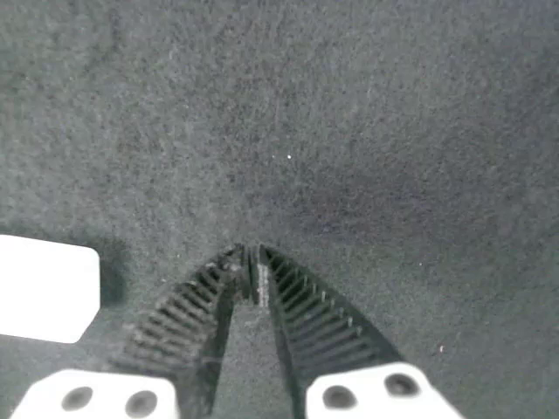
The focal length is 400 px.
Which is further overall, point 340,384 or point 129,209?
point 129,209

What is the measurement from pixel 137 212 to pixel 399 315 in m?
0.10

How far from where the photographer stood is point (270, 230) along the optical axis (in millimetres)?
139

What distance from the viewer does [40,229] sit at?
141mm

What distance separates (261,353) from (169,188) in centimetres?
7.5

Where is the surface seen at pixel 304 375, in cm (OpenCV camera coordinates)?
(0.6, 3.5, 8.2)

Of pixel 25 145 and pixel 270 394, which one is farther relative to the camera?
pixel 270 394

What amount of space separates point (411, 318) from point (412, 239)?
33 millimetres

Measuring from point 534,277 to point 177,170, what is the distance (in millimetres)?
131

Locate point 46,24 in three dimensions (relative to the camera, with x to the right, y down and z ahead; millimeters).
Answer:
(-68, -54, 119)

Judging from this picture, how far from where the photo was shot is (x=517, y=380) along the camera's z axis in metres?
0.16

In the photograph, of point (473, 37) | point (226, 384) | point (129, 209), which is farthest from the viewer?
point (226, 384)

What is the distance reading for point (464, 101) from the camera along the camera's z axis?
12.3cm

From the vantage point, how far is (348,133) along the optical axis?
0.13m

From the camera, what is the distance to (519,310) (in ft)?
0.48

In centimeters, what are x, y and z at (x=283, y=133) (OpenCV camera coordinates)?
(0.3, -2.3, 12.8)

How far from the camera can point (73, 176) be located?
0.441ft

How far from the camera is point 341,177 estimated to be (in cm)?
13.2

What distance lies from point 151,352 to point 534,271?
0.13 meters

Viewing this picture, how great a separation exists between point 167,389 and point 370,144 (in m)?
0.09

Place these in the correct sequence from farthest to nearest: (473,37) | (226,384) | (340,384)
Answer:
(226,384)
(473,37)
(340,384)

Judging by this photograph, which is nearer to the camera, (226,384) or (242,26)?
(242,26)

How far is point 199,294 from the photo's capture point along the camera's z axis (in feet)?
0.35
